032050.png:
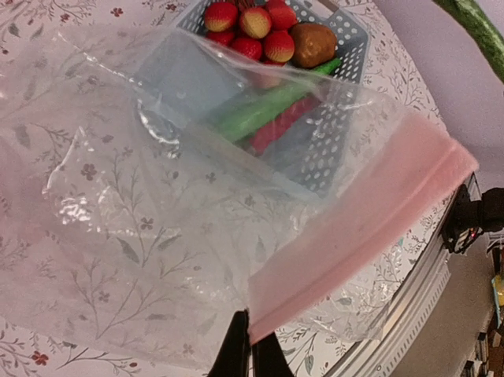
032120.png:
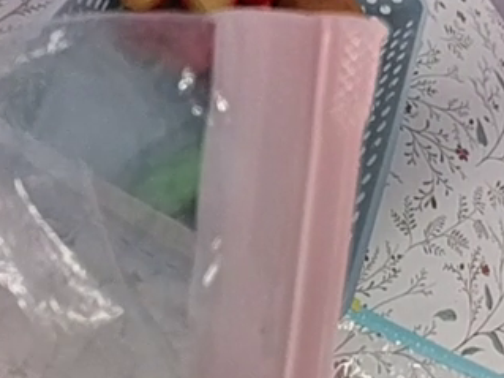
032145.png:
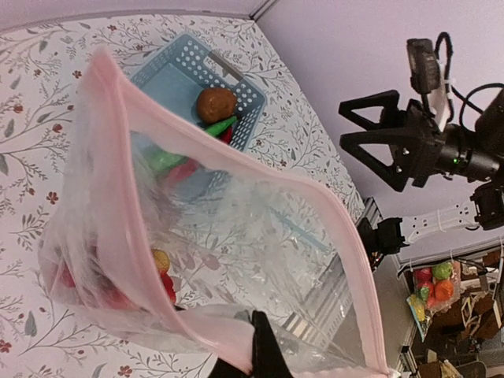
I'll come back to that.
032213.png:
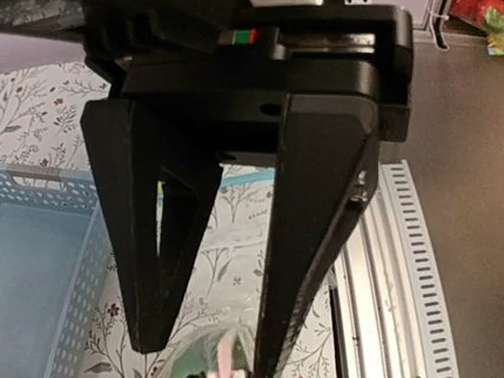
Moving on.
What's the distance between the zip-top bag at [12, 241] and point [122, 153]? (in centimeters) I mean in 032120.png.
8.4 centimeters
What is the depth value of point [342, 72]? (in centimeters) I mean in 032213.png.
9.0 centimeters
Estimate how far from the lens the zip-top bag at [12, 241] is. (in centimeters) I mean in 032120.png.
27.7 centimeters
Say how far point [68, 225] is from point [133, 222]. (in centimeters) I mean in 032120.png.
3.7 centimeters
